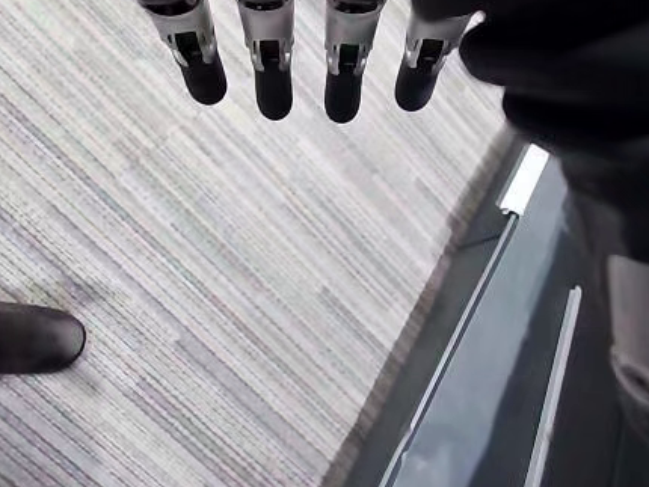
Input: What's the z-distance of pixel <145, 91> from the camera?
Output: 0.607 meters
Input: How much distance lies between pixel <506, 318> and pixel <145, 91>, point to point?
Output: 0.573 meters
Input: Pixel <55, 113> is how far from the camera?
Output: 0.551 meters
Input: If I'm looking through this camera, how far away is pixel <506, 318>?
Output: 0.630 meters
Input: Measure pixel <436, 11> to pixel <406, 134>, straight line.
Output: 0.781 meters
Input: Find the distance between pixel <406, 134> and the camera.
Output: 0.823 meters
Input: Going by depth from the camera, is pixel <533, 269> the nearer one relative to pixel <23, 118>?
Output: no
